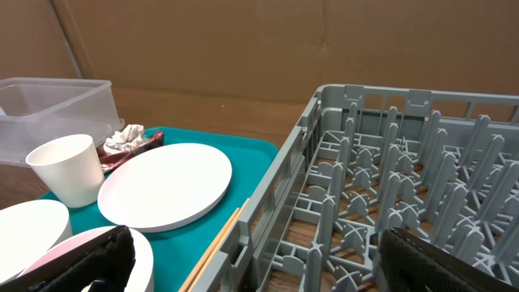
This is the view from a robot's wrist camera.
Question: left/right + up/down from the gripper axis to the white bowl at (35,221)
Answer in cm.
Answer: 26.7 to the left, 14.3 down

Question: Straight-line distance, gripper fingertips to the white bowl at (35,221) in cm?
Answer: 34.8

